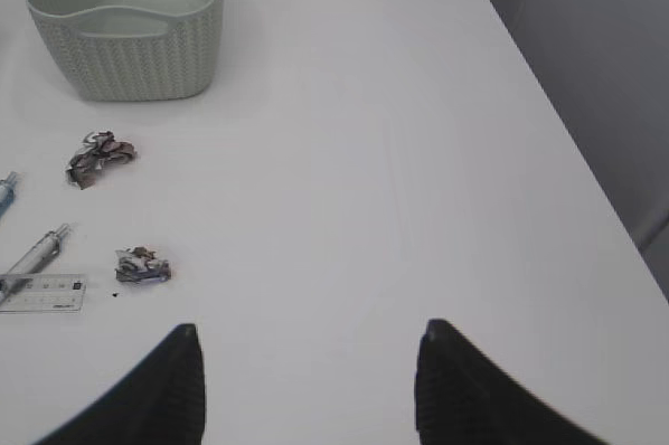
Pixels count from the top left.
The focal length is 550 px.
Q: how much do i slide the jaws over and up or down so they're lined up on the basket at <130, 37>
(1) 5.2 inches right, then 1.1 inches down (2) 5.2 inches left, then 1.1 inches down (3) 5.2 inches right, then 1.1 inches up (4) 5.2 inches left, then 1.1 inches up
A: 4
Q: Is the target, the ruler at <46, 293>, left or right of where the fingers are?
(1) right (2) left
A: 2
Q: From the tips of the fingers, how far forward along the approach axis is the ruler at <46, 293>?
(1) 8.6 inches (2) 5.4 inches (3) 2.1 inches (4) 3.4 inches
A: 1
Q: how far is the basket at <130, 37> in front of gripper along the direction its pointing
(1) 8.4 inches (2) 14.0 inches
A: 2
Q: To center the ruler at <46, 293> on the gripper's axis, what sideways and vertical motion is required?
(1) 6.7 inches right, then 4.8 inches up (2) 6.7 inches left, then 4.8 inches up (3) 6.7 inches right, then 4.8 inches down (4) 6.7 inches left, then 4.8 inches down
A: 4
